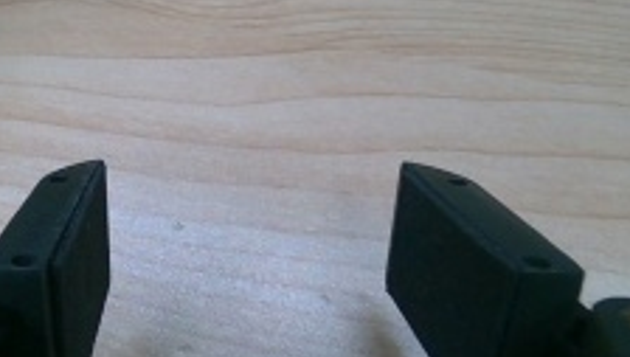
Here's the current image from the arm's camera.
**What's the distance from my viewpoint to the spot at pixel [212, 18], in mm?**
162 millimeters or so.

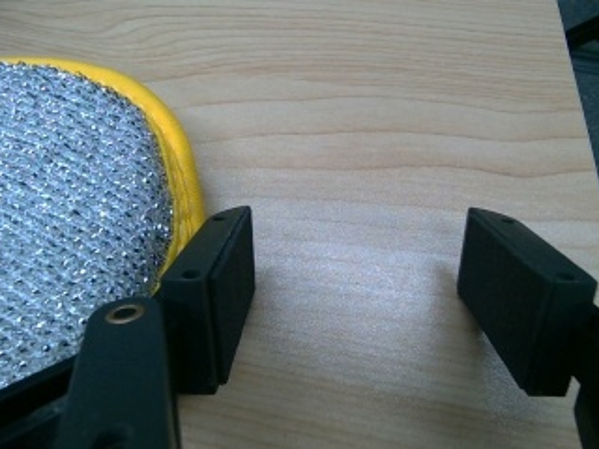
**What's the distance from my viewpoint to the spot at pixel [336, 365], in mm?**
100 millimeters or so.

